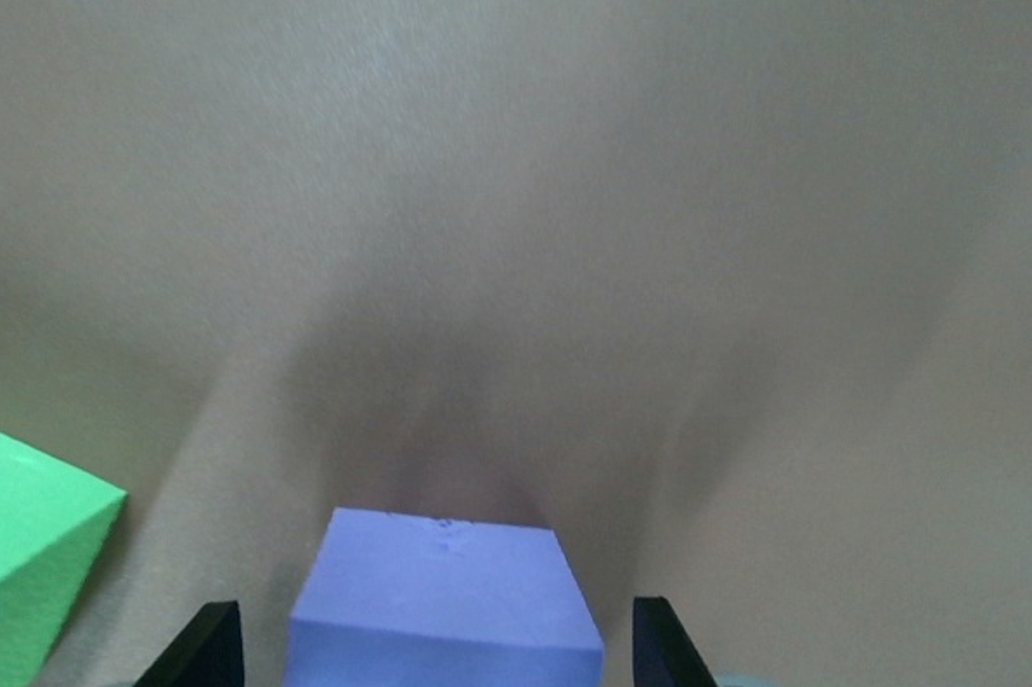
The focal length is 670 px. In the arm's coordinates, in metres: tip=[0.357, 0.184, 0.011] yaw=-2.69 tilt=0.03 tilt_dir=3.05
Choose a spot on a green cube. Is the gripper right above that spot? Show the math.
Green cube: pixel (18, 521)
Going straight down, the gripper lands at: (437, 611)
Gap right in the image ≈ -0.091 m
Gap up in the image ≈ 0.028 m
Image right, in the arm's axes = (cos(yaw), sin(yaw)) = (cos(-2.69), sin(-2.69)) = (-0.900, -0.436)
Image up, in the arm's axes = (-sin(yaw), cos(yaw)) = (0.436, -0.900)
Move = gap right * image right + gap up * image up = -0.091 * (-0.900, -0.436) + 0.028 * (0.436, -0.900) = (0.094, 0.014) m
Target = tip + move = (0.357, 0.184) + (0.094, 0.014) = (0.451, 0.198) m
Length of the move = sqrt(0.094^2 + 0.014^2) = 0.095 m
Lined up (within 0.02 m)? 0.095 >= 0.02, so no
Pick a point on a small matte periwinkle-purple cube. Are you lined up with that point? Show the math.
Small matte periwinkle-purple cube: pixel (445, 654)
Going straight down, the gripper lands at: (437, 611)
Gap right in the image ≈ 0.003 m
Gap up in the image ≈ 0.012 m, ignoring height (the point only appears below the landing spot because of the viewpoint)
Image right, in the arm's axes = (cos(yaw), sin(yaw)) = (cos(-2.69), sin(-2.69)) = (-0.900, -0.436)
Image up, in the arm's axes = (-sin(yaw), cos(yaw)) = (0.436, -0.900)
Move = gap right * image right + gap up * image up = 0.003 * (-0.900, -0.436) + 0.012 * (0.436, -0.900) = (0.003, -0.012) m
Target = tip + move = (0.357, 0.184) + (0.003, -0.012) = (0.360, 0.172) m
Length of the move = sqrt(0.003^2 + (-0.012)^2) = 0.012 m
Lined up (within 0.02 m)? 0.012 < 0.02, so yes
